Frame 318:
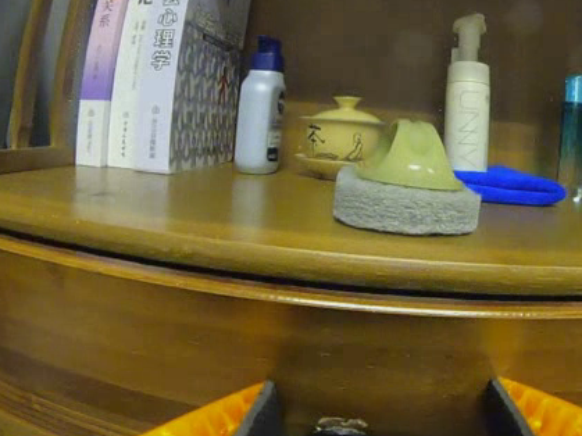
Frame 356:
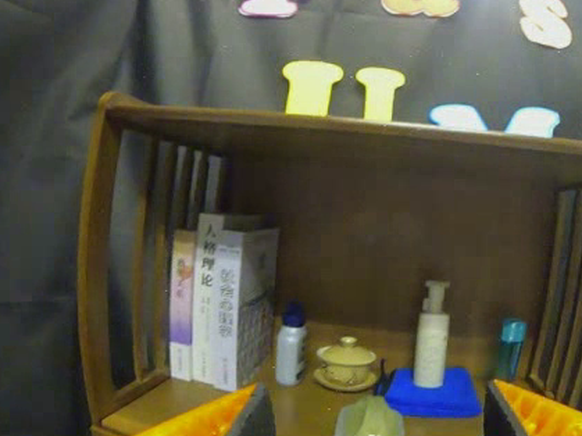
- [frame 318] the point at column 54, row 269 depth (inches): 6.2
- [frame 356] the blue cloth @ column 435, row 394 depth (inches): 21.7
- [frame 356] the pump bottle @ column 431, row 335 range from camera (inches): 23.3
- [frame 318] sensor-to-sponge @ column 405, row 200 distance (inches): 7.9
